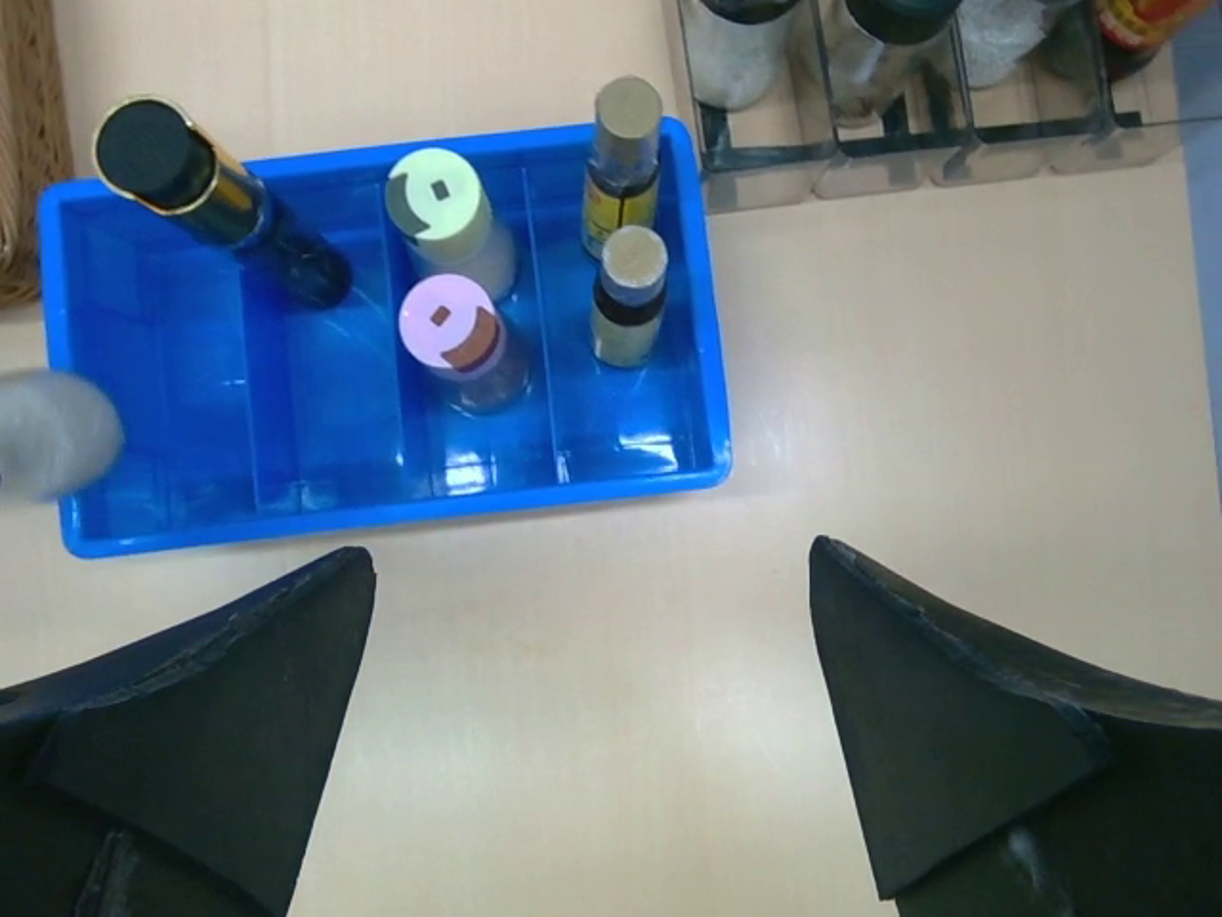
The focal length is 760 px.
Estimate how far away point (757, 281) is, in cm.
47.9
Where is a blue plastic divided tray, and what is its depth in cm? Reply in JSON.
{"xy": [281, 419], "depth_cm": 44.7}
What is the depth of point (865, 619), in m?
0.115
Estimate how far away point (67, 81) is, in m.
0.479
